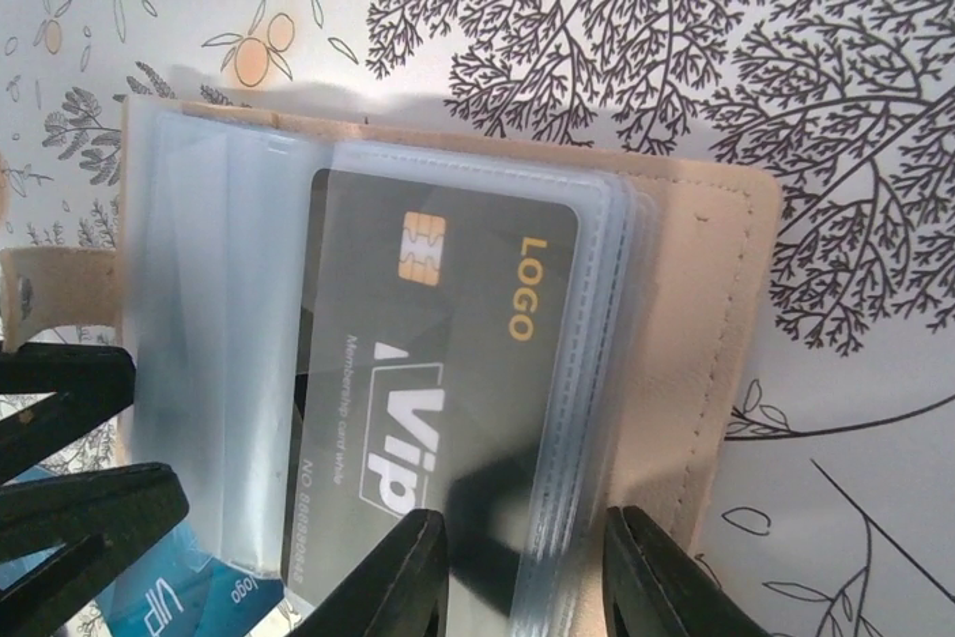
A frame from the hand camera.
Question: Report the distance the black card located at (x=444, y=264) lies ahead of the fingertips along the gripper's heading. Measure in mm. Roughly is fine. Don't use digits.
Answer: Sixteen millimetres

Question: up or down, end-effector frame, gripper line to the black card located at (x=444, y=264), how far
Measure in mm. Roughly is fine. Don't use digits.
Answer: Up: forty-one millimetres

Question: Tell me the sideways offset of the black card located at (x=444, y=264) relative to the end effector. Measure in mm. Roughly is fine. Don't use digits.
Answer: Left: fifteen millimetres

